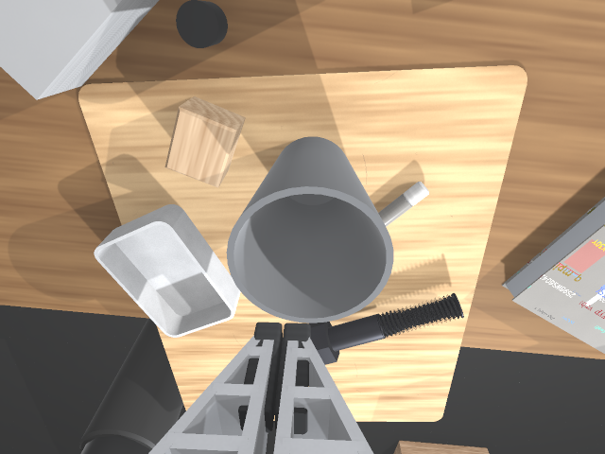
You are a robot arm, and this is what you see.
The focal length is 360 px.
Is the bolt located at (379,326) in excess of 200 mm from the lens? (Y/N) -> Y
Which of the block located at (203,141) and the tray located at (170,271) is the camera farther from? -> tray
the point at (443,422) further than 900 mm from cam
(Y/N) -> Y
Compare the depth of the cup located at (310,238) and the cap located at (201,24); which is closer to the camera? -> cap
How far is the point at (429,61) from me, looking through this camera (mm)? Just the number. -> 203
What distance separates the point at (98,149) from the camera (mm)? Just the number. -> 235
